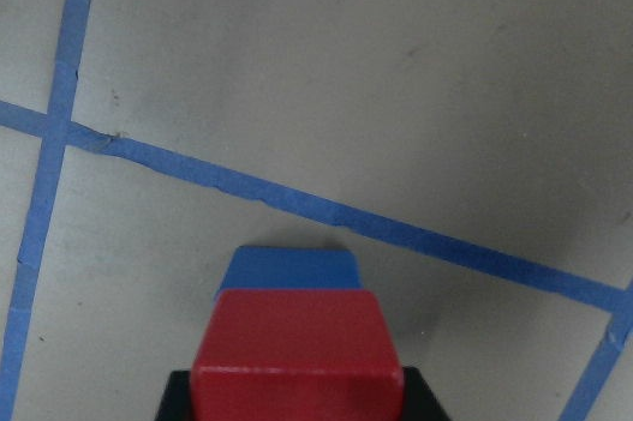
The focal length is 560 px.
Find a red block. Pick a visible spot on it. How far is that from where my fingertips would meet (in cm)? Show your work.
Where the fingertips would meet: at (292, 398), depth ≈ 16.0 cm
Red block: at (298, 374), depth ≈ 13.6 cm
Forward = object depth - fingertip depth = 13.6 - 16.0 = -2.4 cm
Right of the fingertips ≈ 0.0 cm
Down from the fingertips ≈ -1.5 cm
Straight-line distance = √(forward² + right² + down²) = √((-2.4)² + 0.0² + (-1.5)²) = 2.8 cm
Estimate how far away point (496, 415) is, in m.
0.236
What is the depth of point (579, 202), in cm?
21.0
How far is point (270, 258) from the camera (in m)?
0.217
